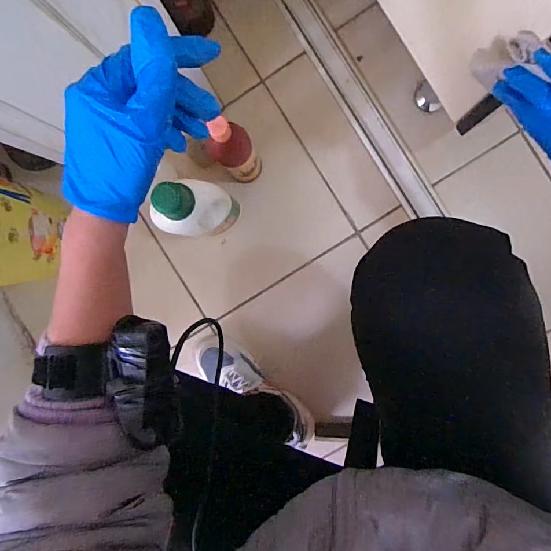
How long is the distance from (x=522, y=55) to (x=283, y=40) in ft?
1.575

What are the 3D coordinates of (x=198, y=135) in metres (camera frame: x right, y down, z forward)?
(-0.062, -0.113, 0.318)

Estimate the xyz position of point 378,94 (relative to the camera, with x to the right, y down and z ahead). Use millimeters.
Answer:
(190, -335, 731)

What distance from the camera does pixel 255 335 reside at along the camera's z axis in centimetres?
78.1

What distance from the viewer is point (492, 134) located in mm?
704

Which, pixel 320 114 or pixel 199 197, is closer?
pixel 199 197

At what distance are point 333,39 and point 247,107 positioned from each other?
0.202 meters

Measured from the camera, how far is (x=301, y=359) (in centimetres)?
77.5

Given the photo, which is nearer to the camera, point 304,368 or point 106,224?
point 106,224

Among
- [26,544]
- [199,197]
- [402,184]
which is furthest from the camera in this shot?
[402,184]

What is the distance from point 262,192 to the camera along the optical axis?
0.763m

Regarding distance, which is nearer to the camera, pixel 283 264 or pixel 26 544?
pixel 26 544

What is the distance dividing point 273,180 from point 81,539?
630 mm

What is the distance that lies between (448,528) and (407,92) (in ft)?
2.311

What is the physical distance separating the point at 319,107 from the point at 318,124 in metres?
0.030

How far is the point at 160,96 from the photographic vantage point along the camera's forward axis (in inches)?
9.52

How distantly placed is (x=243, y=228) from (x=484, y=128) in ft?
1.556

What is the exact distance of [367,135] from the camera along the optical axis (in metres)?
0.739

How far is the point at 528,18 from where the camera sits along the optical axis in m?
0.379

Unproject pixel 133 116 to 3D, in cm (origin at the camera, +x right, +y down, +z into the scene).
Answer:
(-8.6, -9.7, 24.0)

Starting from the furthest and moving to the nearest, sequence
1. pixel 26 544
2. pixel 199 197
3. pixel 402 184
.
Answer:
pixel 402 184, pixel 199 197, pixel 26 544

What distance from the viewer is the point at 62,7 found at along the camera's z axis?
0.373 m

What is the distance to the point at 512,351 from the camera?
32.0cm
